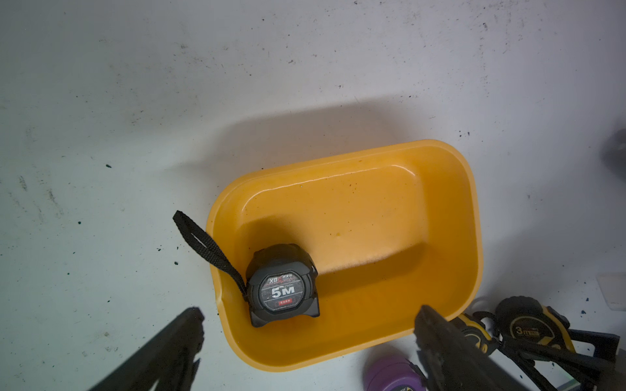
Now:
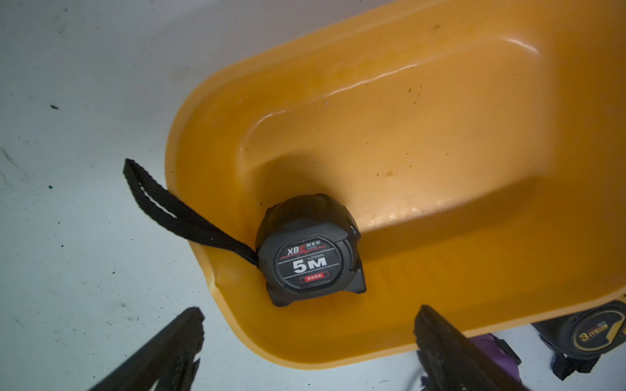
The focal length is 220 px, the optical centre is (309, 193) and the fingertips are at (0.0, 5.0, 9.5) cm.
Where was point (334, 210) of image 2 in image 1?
[302, 254]
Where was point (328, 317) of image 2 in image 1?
[291, 337]
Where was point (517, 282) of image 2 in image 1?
[414, 308]
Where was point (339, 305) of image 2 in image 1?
[299, 327]
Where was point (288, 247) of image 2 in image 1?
[270, 277]
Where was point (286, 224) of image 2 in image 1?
[271, 261]
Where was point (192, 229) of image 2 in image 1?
[215, 257]
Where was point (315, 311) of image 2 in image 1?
[282, 333]
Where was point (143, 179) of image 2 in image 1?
[189, 224]
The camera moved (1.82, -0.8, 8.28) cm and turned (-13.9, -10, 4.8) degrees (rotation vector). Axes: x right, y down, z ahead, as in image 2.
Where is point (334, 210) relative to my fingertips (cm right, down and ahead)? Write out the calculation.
Match in image 1: (302, 254)
Lens distortion: small, but non-square pixels can throw off triangulation
Depth ~ 14.0 cm
Right of the camera = (x - centre x) * depth / focal length = (334 - 309) * 14.0 / 220 = 1.6 cm
Down from the camera = (y - centre y) * depth / focal length = (210 - 193) * 14.0 / 220 = 1.1 cm
From the fingertips = (right, down, depth) - fingertips = (1.6, 1.1, 14.0) - (0.0, 5.0, 9.5) = (1.6, -3.9, 4.5) cm
Between the fingers? no
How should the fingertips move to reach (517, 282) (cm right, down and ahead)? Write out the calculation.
Match in image 1: (414, 308)
Lens distortion: small
Without the rotation = (414, 308) rotated by (13.9, 10, -4.8) degrees = (461, 244)
Parallax in x = 461 - 517 = -56 px
Pixels from centre = 461 - 309 = 152 px
Depth = (focal length * move right - pixels from centre * move ahead) / parallax = (220 * 1.82 - 152 * 8.28) / (-56) = (400.4 - 1258.56) / (-56) = -858.16 / (-56) = 15.3 cm
Right of the camera ~ 14.6 cm
Down from the camera ~ 5.9 cm
From the fingertips = (right, down, depth) - fingertips = (14.6, 5.9, 15.3) - (0.0, 5.0, 9.5) = (14.6, 0.9, 5.8) cm
Between the fingers? no
